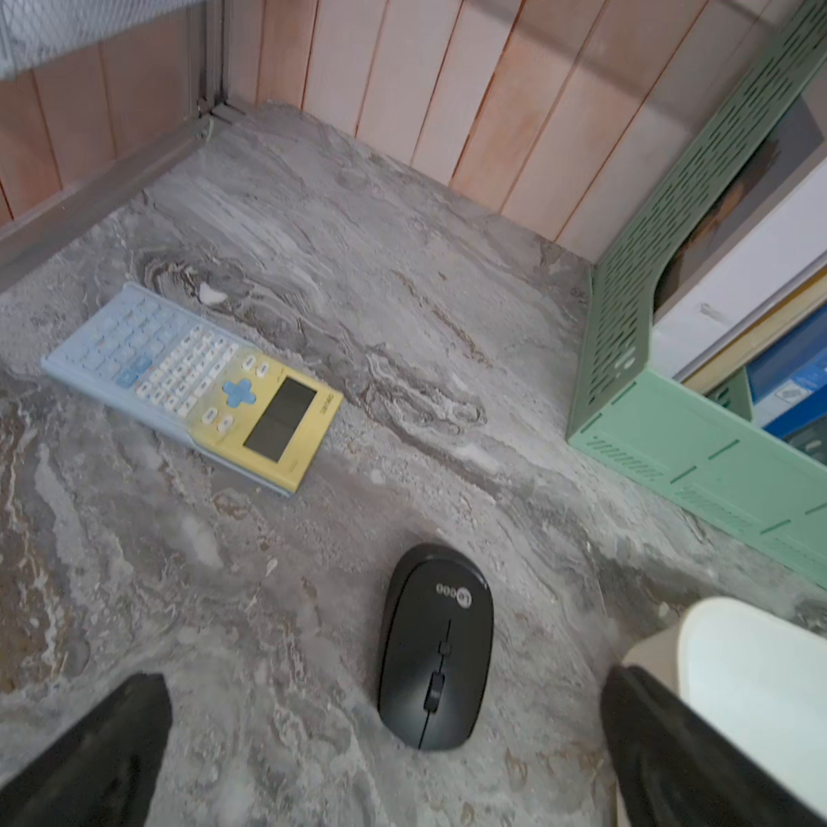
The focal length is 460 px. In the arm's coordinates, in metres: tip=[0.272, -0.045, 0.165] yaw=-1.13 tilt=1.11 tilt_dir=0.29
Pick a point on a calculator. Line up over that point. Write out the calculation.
Calculator: at (194, 386)
Going straight down, the gripper lands at: (287, 737)
Error right in the picture ≈ -0.079 m
Error up in the picture ≈ 0.166 m
Picture right, in the arm's axes = (cos(yaw), sin(yaw)) = (cos(-1.13), sin(-1.13)) = (0.427, -0.904)
Picture up, in the arm's axes = (-sin(yaw), cos(yaw)) = (0.904, 0.427)
Move = error right × picture right + error up × picture up = -0.079 × (0.427, -0.904) + 0.166 × (0.904, 0.427) = (0.116, 0.142) m
Goal = tip + move = (0.272, -0.045) + (0.116, 0.142) = (0.388, 0.097) m
Length of the move = √(0.116² + 0.142²) = 0.183 m
Lined up before moving (within 0.02 m)? 0.183 ≥ 0.02, so no
